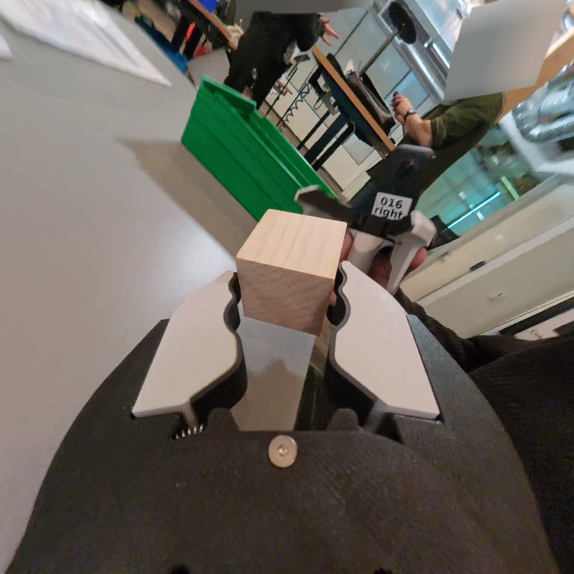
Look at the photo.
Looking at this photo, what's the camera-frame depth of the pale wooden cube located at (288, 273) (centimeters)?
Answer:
about 11.6 cm
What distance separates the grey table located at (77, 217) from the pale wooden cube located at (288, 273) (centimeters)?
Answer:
about 20.4 cm
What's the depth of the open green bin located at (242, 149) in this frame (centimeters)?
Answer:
about 37.9 cm
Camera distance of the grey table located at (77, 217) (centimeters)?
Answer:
about 20.3 cm
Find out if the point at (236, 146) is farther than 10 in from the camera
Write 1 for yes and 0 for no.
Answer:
1
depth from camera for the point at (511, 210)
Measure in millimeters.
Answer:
about 3172 mm
